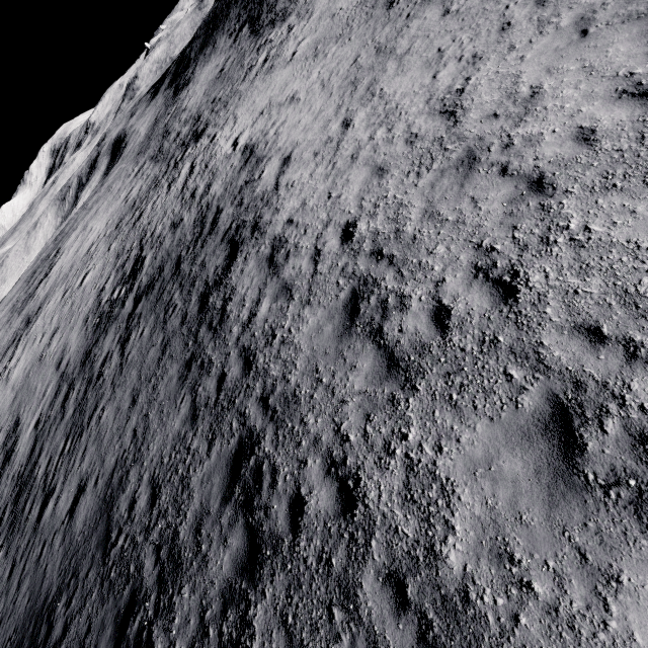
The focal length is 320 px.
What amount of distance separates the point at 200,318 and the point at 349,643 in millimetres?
9033

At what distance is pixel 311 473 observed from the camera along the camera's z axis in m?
5.67

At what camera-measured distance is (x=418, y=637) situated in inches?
150

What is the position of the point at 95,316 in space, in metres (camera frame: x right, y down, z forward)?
(-12.77, -0.42, 18.12)

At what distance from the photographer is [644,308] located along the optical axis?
4.00 m

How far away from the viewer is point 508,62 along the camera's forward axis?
8.03 metres

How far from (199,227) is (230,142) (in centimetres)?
776

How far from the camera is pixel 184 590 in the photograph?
630 cm

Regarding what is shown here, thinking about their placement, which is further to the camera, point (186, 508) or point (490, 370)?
point (186, 508)

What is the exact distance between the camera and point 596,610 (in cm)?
310

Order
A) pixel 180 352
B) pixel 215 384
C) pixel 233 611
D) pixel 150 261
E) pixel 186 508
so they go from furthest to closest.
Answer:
pixel 150 261 → pixel 180 352 → pixel 215 384 → pixel 186 508 → pixel 233 611

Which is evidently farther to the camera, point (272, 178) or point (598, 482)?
point (272, 178)

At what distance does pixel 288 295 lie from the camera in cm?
848

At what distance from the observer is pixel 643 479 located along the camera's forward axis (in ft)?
10.9

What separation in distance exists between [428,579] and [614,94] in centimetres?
846

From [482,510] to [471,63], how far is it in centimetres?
1094

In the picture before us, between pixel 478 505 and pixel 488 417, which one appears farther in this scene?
pixel 488 417

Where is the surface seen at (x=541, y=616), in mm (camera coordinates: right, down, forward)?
(2210, 2972, 3297)

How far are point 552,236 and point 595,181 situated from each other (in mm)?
1150

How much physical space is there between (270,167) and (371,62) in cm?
584

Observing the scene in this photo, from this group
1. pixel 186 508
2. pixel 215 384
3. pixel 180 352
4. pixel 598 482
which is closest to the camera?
pixel 598 482

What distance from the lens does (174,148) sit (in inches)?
1143

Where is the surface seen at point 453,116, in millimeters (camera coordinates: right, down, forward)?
(3262, -5232, 8188)
